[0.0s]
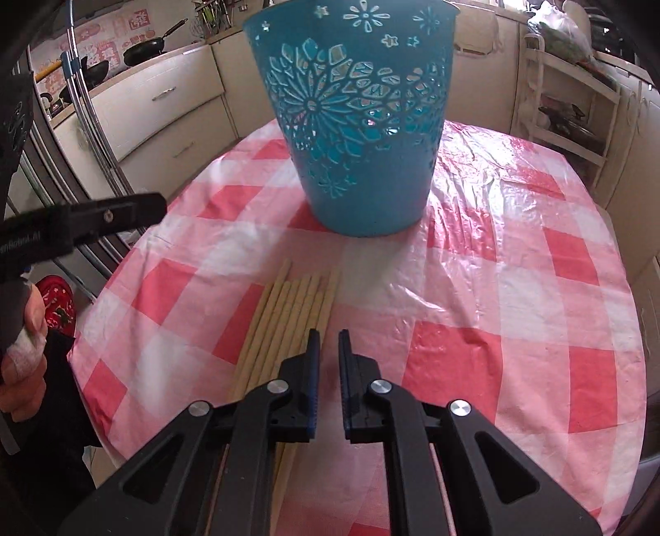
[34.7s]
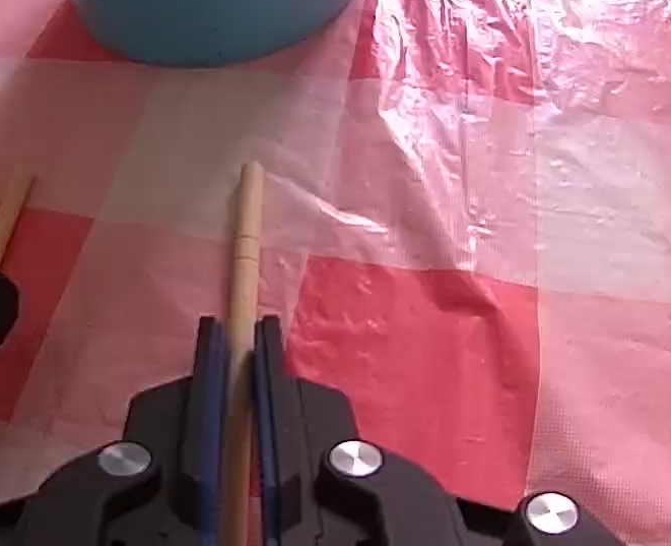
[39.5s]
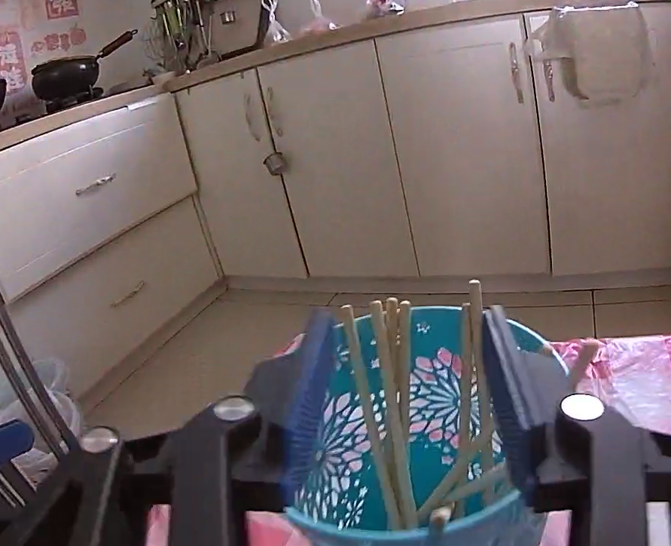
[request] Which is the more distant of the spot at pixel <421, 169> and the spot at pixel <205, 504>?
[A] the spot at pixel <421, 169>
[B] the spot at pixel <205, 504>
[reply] [A] the spot at pixel <421, 169>
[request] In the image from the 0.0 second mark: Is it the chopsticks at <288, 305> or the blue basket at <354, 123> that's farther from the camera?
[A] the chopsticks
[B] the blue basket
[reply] [A] the chopsticks
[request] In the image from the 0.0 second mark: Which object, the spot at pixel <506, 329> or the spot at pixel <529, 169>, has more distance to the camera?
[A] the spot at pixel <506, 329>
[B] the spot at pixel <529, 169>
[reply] [B] the spot at pixel <529, 169>
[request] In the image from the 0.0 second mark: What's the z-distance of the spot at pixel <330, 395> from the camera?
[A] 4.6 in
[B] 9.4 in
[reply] [A] 4.6 in
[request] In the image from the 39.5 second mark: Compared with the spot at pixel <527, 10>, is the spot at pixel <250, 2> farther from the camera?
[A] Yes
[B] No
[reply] [A] Yes
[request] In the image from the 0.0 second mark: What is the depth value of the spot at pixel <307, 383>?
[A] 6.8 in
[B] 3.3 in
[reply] [B] 3.3 in
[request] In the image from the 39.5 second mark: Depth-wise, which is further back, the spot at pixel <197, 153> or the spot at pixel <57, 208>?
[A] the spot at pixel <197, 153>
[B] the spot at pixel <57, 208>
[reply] [A] the spot at pixel <197, 153>
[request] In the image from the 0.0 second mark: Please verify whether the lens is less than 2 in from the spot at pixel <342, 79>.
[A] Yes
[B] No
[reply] [B] No
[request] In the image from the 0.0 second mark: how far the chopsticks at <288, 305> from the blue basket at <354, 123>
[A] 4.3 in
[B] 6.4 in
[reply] [A] 4.3 in
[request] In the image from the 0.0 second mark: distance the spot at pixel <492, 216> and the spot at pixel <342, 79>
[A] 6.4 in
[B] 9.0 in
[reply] [A] 6.4 in
